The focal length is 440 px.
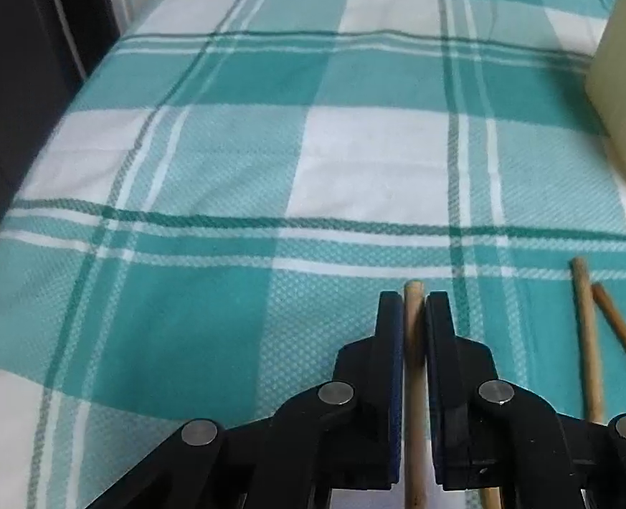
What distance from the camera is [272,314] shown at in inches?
7.08

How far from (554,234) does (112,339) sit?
207 mm

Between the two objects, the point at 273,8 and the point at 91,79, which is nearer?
the point at 91,79

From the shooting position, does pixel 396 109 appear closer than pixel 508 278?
No

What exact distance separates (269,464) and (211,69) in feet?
0.877

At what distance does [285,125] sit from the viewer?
23.7 centimetres

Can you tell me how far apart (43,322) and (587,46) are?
1.335 feet

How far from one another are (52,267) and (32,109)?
0.768m

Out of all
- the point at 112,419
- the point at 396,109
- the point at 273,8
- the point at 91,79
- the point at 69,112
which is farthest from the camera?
the point at 273,8

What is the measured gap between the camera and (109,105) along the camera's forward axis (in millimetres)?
262

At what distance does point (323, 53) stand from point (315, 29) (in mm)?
35

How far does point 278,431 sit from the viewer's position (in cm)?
7.3

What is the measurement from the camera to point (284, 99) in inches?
9.82

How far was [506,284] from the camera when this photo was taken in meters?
0.176

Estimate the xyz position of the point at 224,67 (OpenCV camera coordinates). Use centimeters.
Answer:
(-6.3, -12.0, 27.3)

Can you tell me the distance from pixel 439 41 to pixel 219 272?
219 millimetres

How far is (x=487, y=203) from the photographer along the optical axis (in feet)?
0.655

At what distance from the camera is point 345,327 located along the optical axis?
0.574ft

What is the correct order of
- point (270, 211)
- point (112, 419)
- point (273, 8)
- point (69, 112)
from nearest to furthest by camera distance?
point (112, 419)
point (270, 211)
point (69, 112)
point (273, 8)

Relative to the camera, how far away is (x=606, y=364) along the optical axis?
5.94 inches

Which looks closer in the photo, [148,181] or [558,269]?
[558,269]

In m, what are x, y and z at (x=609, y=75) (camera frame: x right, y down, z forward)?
(0.177, -0.106, 0.208)

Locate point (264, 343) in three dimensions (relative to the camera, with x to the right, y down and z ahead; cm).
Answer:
(-2.0, 3.5, 17.4)
